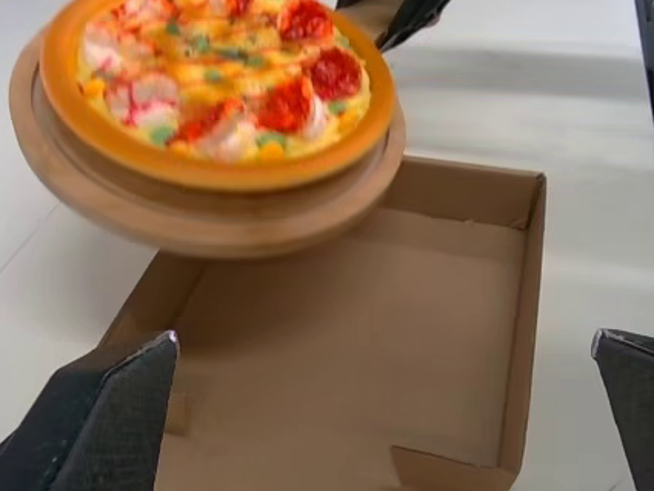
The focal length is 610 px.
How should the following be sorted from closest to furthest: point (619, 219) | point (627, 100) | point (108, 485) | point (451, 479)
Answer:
point (108, 485) → point (451, 479) → point (619, 219) → point (627, 100)

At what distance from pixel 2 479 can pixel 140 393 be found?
0.94 inches

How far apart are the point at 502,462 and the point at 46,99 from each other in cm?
24.6

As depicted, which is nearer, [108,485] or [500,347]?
[108,485]

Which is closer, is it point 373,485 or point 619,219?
point 373,485

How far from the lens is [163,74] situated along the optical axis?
0.933ft

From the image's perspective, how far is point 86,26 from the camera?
11.69 inches

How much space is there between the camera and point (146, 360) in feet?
0.278

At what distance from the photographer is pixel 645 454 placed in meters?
0.084

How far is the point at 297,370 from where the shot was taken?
29.2 cm

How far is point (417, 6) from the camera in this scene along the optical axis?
39.0cm

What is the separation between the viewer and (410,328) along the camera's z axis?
308 millimetres

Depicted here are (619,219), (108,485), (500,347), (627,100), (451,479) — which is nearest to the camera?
(108,485)

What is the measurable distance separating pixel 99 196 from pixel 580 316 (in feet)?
0.789

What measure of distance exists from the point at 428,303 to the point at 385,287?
1.00 inches

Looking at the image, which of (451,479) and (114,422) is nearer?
(114,422)

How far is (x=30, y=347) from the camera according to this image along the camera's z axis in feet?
1.083

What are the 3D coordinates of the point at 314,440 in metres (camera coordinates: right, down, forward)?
(-0.005, 0.087, 0.266)

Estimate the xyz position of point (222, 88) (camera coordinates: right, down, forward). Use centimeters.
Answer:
(-4.7, -7.1, 28.3)

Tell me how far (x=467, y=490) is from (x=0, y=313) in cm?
27.8

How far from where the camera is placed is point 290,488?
250mm

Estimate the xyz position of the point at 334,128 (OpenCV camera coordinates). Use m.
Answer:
(0.004, -0.053, 0.281)

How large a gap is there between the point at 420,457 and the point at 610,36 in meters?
0.464
